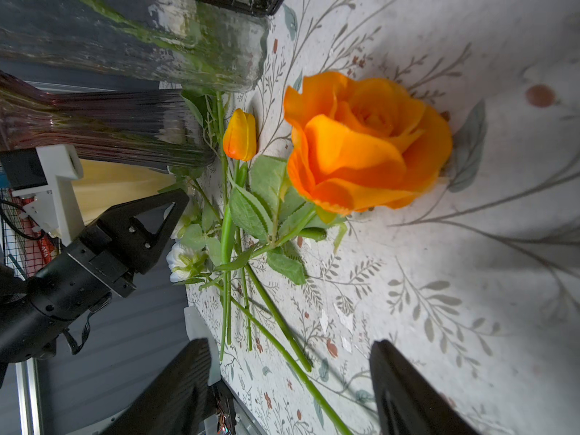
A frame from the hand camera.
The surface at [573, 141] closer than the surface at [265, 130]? yes
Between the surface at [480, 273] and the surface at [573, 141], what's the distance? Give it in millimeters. Roughly 51mm in a straight line.
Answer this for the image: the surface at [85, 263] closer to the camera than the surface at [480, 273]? no
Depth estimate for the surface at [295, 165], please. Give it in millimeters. It's roughly 104mm from the lens.
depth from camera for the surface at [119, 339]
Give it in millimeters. Close to 698mm.
